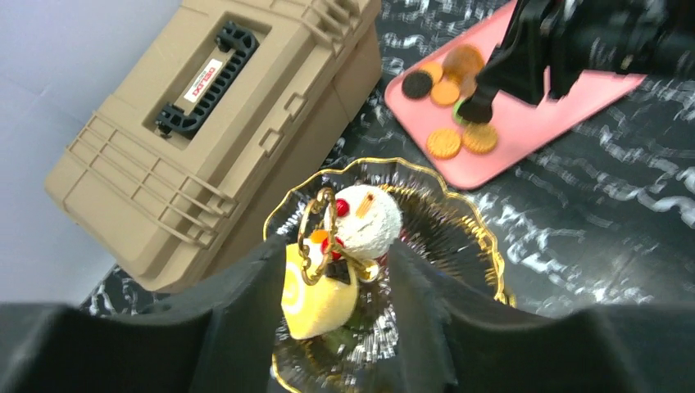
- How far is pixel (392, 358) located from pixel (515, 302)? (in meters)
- Roughly 0.275 meters
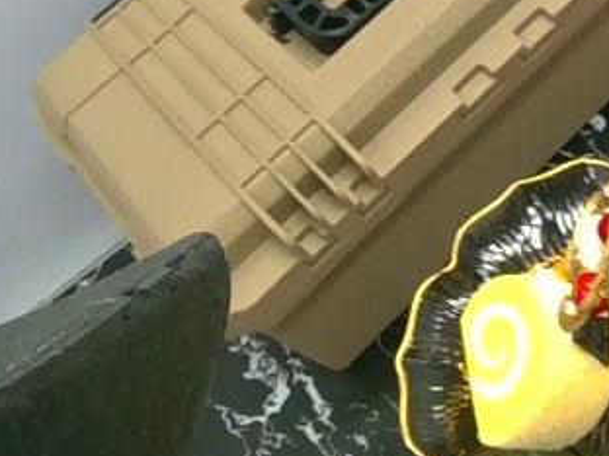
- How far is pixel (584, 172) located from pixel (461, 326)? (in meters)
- Roughly 0.080 meters
